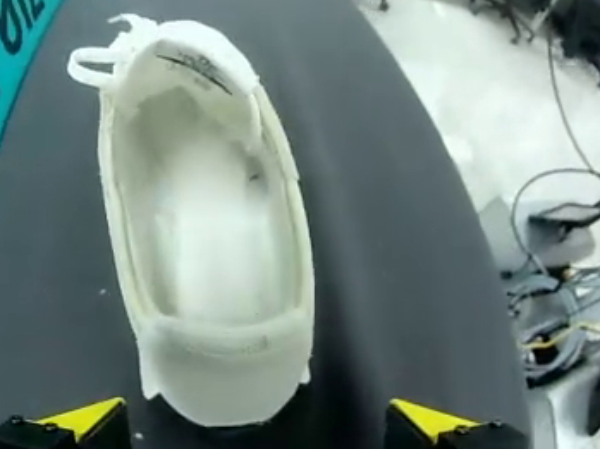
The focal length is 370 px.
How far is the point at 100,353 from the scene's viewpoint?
0.176 meters

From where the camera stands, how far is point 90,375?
0.169m

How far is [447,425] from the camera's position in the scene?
81 mm

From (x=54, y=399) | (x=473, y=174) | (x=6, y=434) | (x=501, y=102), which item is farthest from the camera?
(x=501, y=102)

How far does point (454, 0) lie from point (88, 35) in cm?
311.0

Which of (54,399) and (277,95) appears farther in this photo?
(277,95)

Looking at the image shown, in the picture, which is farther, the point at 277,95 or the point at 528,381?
the point at 528,381

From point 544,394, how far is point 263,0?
99.6 centimetres

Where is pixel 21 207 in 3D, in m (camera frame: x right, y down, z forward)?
(-0.200, -0.019, 0.207)

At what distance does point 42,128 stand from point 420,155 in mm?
320

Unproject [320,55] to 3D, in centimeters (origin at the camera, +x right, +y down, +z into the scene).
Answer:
(2.4, -16.9, 33.6)

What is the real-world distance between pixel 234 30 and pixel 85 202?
0.238 meters

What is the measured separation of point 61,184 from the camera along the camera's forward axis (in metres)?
0.221

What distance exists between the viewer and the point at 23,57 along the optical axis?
0.861ft

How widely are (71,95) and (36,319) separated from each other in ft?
0.660

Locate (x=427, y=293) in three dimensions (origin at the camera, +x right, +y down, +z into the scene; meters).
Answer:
(0.087, 0.045, 0.233)

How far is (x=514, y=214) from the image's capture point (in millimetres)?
847

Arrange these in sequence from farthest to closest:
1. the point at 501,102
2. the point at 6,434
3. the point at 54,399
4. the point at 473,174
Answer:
the point at 501,102 → the point at 473,174 → the point at 54,399 → the point at 6,434

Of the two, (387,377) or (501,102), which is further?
(501,102)

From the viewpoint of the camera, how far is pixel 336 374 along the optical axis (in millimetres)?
197

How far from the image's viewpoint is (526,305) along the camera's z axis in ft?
3.002

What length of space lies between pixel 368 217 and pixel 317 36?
224 millimetres

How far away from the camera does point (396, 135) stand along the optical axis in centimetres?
29.9
